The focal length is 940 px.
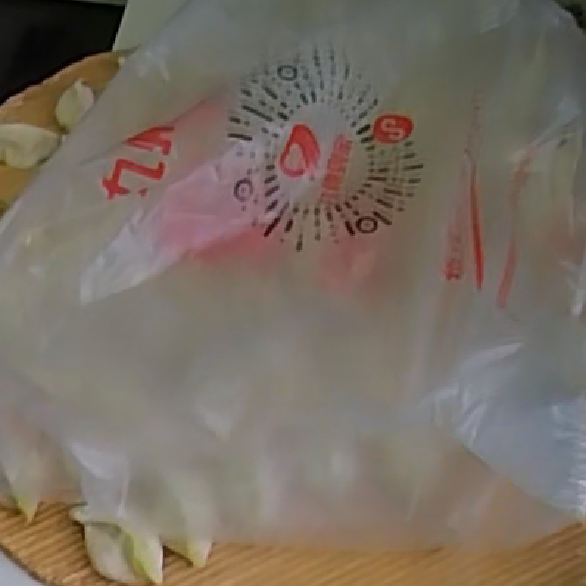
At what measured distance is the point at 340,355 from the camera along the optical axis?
497 mm

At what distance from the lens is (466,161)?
1.827 ft

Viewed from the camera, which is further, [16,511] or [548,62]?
[548,62]

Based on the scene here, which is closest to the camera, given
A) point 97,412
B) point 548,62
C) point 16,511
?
point 97,412

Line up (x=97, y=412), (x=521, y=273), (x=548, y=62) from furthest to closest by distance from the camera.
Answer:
(x=548, y=62) > (x=521, y=273) > (x=97, y=412)

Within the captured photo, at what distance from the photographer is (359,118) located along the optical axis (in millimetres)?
585

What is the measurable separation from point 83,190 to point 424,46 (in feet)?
0.824

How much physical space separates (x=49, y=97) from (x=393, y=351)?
1.280 feet

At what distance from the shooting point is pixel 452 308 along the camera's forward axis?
50.9 centimetres

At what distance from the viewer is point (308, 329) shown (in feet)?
1.677

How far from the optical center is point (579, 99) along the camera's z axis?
63.1 cm

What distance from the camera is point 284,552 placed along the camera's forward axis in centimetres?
51.6

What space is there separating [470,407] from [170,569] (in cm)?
18.2

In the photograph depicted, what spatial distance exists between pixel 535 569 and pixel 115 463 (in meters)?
0.242

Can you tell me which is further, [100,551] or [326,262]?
[326,262]

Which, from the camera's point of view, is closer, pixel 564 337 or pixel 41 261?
pixel 41 261

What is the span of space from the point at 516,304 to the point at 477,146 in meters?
0.098

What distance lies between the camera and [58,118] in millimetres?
702

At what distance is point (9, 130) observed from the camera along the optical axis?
67.3 centimetres

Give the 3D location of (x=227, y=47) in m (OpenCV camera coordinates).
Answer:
(-0.046, -0.172, 0.652)

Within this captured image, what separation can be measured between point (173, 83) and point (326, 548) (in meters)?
0.331

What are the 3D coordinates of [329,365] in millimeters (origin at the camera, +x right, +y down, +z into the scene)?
(19, 38, 493)

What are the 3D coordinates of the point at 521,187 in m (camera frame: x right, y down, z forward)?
(0.145, -0.067, 0.602)
